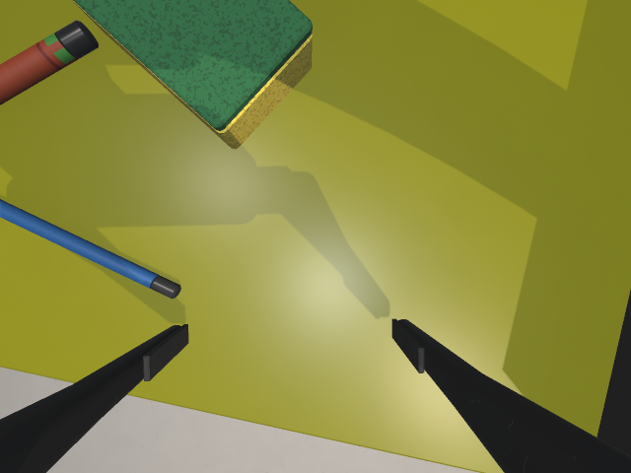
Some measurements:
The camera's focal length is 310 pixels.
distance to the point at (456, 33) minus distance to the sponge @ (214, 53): 38 millimeters
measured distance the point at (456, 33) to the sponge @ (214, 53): 130 millimeters
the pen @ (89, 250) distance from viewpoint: 155 millimeters
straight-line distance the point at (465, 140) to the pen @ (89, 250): 205 millimeters
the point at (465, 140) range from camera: 168 millimeters
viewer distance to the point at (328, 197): 166 millimeters
